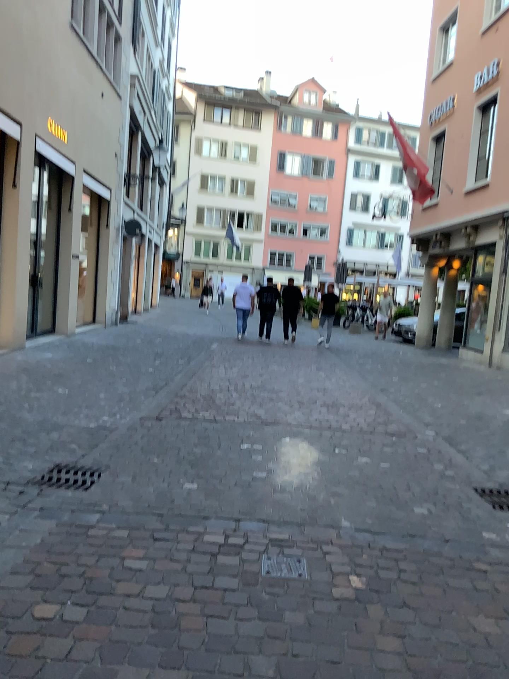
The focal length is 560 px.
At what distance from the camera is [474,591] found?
2557 millimetres

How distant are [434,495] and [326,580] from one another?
1619mm

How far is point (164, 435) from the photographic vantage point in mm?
4828

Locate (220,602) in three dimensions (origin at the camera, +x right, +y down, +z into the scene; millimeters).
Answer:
(-136, 1101, 2293)

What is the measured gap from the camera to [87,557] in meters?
2.63

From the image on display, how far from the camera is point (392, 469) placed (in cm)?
433

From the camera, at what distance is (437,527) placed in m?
3.31

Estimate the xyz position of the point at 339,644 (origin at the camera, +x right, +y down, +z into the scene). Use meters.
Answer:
(0.31, 1.14, 2.05)

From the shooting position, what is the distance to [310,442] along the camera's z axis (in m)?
4.80

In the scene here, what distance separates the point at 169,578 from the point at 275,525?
32.4 inches

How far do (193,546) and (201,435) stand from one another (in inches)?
81.4

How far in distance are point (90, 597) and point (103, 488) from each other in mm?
1360

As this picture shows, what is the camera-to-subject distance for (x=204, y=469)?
4.03 metres

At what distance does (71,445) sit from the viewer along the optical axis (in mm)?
4457

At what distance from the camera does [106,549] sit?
2729 mm

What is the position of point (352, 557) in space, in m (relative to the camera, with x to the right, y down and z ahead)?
(0.49, 1.12, 2.81)
